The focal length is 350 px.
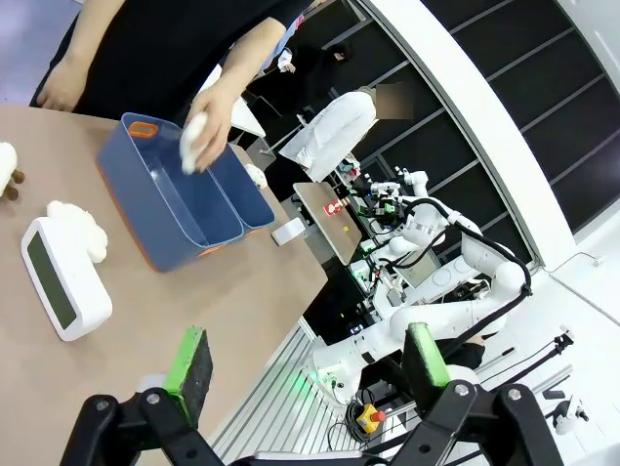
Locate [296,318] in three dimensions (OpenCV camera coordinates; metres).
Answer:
(-0.034, 0.212, 0.855)

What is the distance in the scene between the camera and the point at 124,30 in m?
0.520

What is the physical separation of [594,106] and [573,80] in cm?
40.0

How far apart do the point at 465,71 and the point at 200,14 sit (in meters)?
3.781

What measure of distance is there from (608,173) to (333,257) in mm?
3740

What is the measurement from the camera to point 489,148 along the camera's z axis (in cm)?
361.1

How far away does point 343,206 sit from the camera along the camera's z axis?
8.003 feet

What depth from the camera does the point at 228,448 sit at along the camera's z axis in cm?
61.5

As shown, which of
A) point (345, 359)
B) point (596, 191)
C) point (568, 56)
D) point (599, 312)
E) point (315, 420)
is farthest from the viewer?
point (596, 191)

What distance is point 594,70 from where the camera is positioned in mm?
2878

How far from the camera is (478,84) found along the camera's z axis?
346.5cm

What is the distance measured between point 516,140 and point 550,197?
0.798 meters

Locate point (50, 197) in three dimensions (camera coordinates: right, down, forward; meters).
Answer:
(-0.367, -0.051, 0.405)

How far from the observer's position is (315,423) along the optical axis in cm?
88.7

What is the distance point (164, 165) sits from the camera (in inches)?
27.96

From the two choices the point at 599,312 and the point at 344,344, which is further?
the point at 599,312

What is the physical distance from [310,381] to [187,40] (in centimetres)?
95.3

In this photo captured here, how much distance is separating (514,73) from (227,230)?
401.6cm

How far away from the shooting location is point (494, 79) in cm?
336.9

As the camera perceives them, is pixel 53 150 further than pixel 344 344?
No

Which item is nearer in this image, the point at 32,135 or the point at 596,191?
the point at 32,135

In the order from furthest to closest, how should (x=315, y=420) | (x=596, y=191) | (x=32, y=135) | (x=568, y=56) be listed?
(x=596, y=191) → (x=568, y=56) → (x=315, y=420) → (x=32, y=135)

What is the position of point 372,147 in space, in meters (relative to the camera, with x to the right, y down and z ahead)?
(0.764, -1.053, 4.208)
